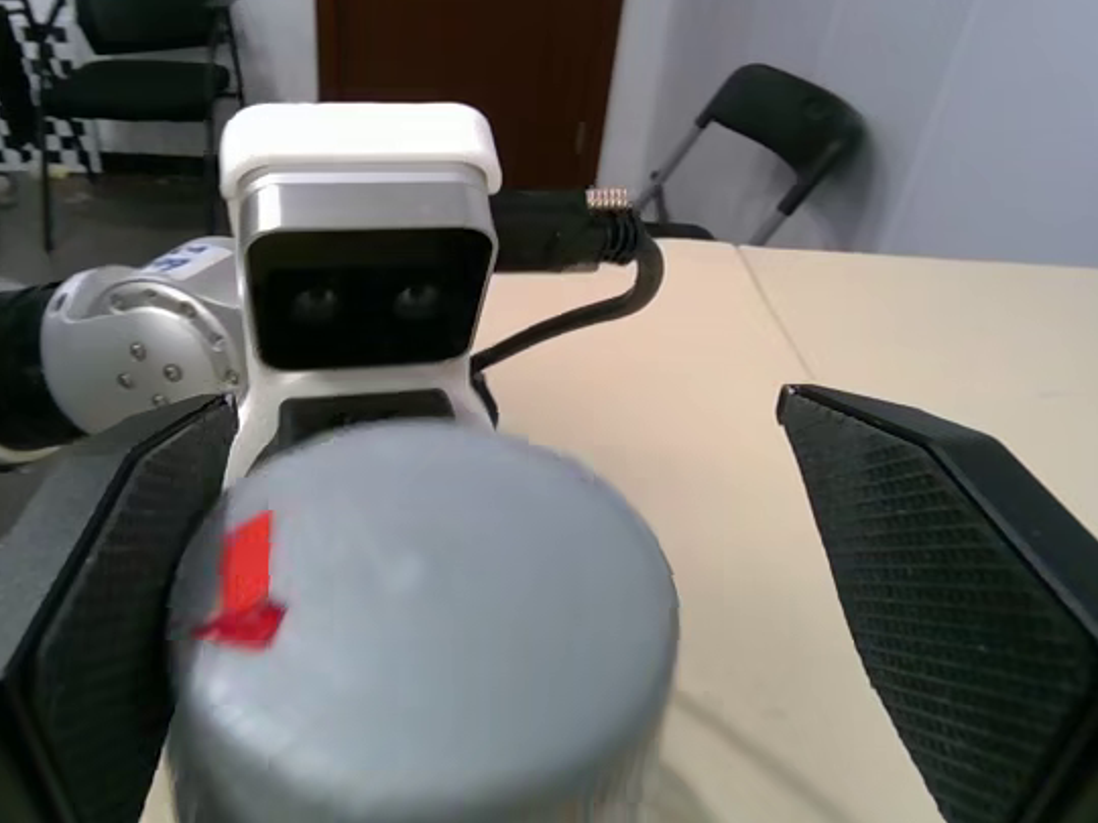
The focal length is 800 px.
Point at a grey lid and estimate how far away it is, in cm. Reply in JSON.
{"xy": [470, 657], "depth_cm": 6.6}
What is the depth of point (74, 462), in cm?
7.2
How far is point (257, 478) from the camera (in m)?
0.087
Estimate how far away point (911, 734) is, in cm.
7.5
